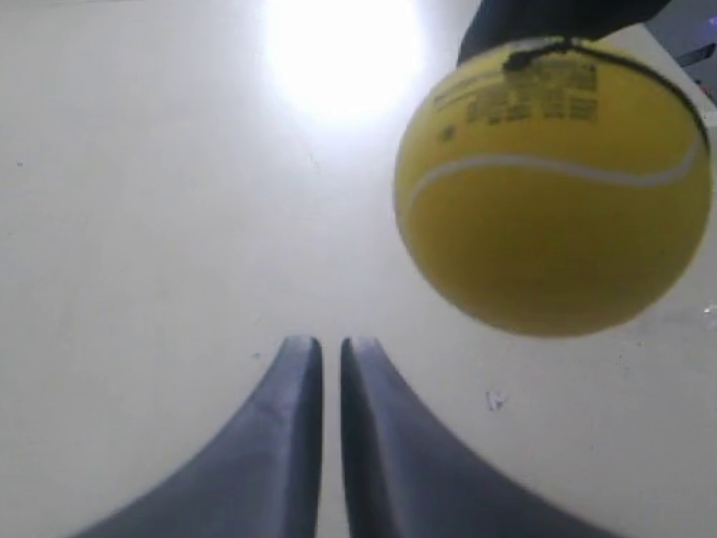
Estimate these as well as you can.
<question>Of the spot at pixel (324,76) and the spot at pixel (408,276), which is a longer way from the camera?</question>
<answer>The spot at pixel (324,76) lies farther out.</answer>
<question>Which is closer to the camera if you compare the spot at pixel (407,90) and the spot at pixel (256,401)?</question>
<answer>The spot at pixel (256,401), by the look of it.</answer>
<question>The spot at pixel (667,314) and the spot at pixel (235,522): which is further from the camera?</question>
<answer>The spot at pixel (667,314) is the farther one.</answer>
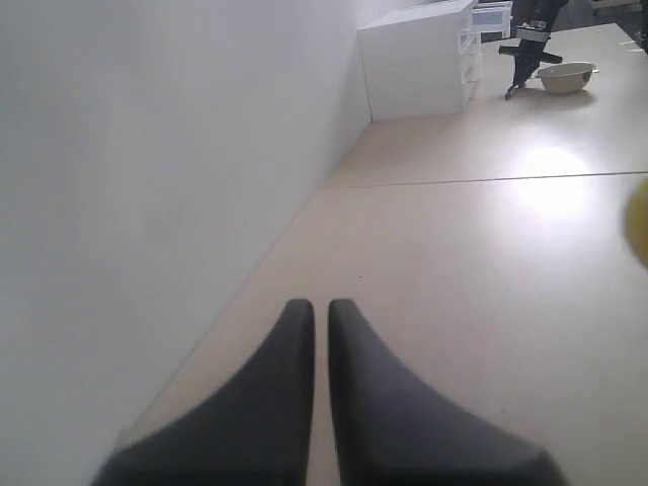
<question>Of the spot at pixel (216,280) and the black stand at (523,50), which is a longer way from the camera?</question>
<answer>The black stand at (523,50) lies farther out.</answer>
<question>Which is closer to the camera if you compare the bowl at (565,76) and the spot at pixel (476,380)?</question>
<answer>The spot at pixel (476,380), by the look of it.</answer>
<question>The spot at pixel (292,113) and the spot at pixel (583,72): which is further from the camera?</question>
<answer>The spot at pixel (583,72) is the farther one.</answer>
